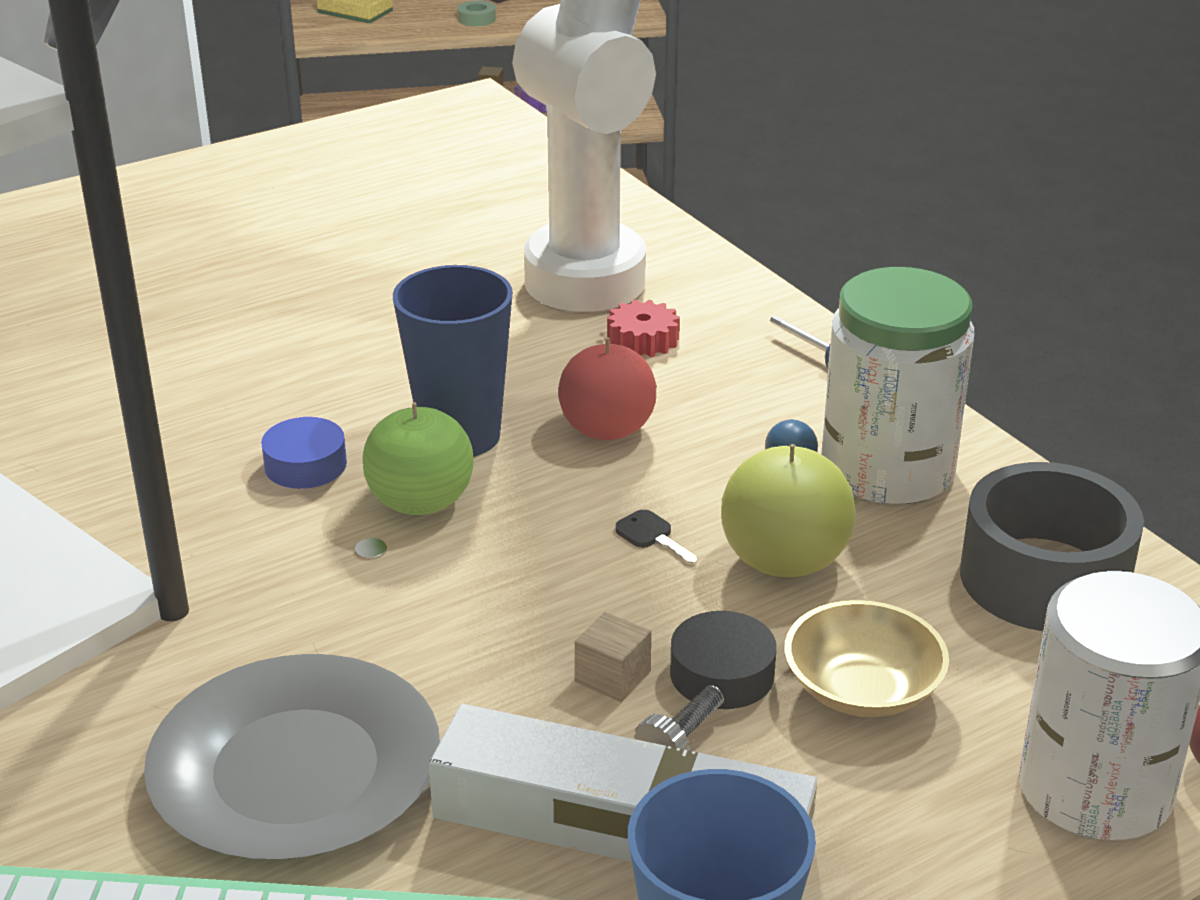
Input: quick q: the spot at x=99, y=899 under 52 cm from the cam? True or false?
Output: False.
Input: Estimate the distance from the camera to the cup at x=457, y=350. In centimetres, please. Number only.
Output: 106.6
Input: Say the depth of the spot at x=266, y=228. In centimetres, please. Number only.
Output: 137.6
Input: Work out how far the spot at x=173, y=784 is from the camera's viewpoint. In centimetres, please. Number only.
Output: 86.9
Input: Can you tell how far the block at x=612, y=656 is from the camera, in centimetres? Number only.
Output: 92.1
